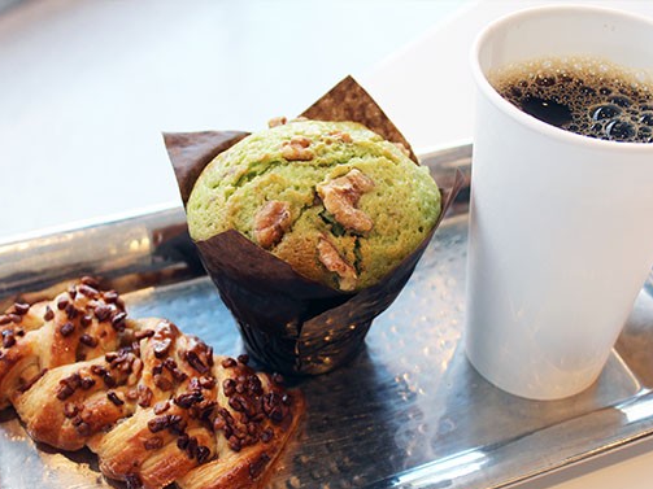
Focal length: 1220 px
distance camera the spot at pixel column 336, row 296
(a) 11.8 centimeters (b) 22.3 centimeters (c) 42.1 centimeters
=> (c) 42.1 centimeters
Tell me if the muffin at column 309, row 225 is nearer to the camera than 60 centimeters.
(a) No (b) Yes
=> (b) Yes
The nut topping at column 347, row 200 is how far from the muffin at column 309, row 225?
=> 1.6 centimeters.
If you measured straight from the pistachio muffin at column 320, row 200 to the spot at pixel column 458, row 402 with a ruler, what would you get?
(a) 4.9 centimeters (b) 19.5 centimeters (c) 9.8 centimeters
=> (c) 9.8 centimeters
